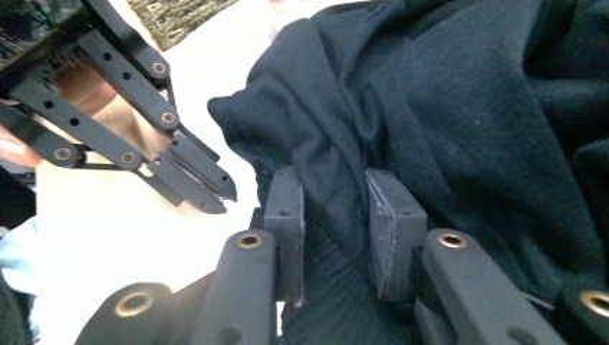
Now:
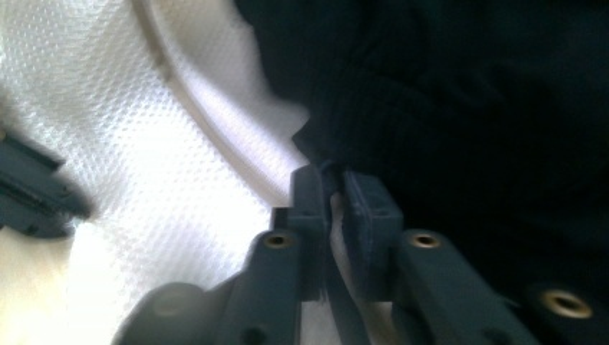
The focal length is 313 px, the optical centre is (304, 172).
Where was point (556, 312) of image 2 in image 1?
on the gripper
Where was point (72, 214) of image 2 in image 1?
moved
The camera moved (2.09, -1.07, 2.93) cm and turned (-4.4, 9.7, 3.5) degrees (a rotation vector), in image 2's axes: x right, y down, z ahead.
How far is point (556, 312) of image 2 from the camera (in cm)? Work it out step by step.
Same point in image 1: it moves with the camera, so can't triangulate
Depth ≈ 5.2 cm
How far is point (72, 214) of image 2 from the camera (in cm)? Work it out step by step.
Same point in image 1: it moved, so can't triangulate
Depth ≈ 11.2 cm
